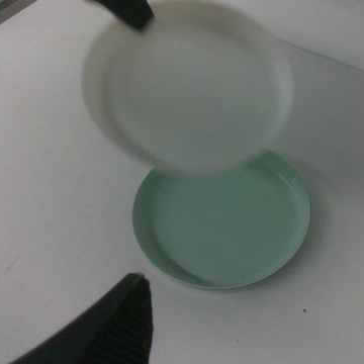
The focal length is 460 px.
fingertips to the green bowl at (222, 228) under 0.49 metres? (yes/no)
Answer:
Yes.
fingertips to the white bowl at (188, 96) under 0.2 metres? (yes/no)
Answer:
No.
